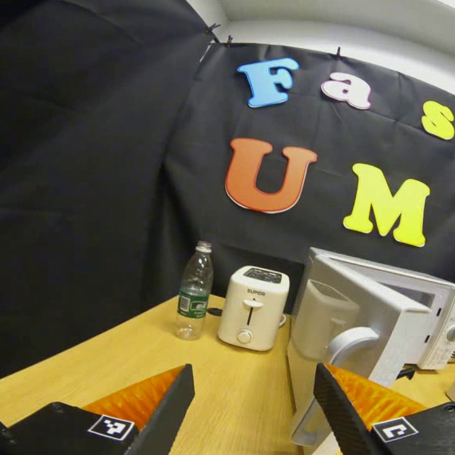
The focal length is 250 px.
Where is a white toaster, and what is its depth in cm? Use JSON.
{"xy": [256, 290], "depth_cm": 47.0}
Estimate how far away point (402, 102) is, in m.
0.814
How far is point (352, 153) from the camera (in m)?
0.841
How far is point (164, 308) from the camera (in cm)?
58.6
